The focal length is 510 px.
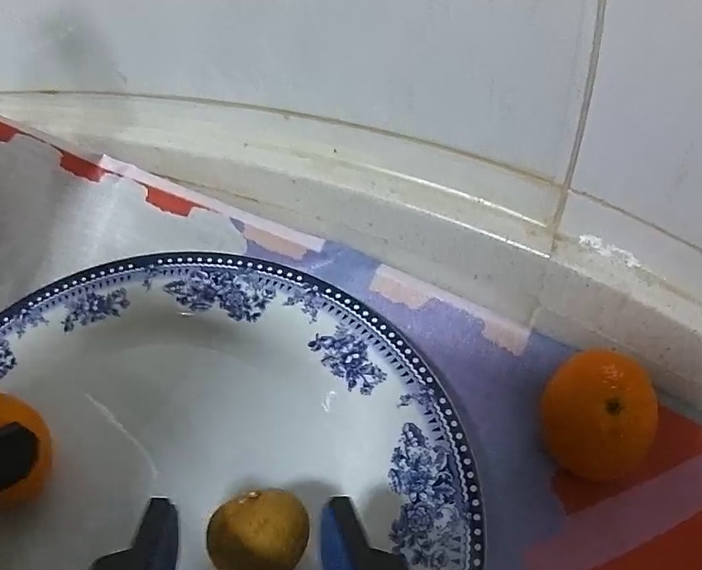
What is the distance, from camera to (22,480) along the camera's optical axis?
0.399 ft

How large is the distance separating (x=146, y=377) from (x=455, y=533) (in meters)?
0.119

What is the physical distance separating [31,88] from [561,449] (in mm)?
337

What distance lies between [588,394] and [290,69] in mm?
151

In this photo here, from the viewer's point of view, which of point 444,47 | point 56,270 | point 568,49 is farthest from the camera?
point 56,270

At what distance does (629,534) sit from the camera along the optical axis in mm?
136

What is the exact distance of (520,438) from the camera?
159 mm

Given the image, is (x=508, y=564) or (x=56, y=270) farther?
(x=56, y=270)

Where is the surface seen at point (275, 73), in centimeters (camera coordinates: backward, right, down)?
(-18.6, -2.6, -8.4)

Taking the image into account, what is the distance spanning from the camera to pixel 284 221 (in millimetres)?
211

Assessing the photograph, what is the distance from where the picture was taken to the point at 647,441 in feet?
0.437

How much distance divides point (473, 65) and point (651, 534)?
0.159 m

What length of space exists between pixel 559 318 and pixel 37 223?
0.723 feet

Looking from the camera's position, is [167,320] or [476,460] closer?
[476,460]

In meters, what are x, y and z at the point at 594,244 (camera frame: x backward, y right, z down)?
(-0.164, 0.086, -0.017)

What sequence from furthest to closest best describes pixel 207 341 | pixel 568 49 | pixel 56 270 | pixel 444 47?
pixel 56 270 > pixel 207 341 > pixel 444 47 > pixel 568 49

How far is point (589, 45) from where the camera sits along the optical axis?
0.125m

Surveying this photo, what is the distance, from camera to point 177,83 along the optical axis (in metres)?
0.212

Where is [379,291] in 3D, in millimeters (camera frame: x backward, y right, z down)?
(-192, 11, 2)

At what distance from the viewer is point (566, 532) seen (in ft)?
0.452

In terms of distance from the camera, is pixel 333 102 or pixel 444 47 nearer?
pixel 444 47

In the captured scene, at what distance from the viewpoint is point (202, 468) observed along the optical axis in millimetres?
148

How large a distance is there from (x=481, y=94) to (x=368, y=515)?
134mm
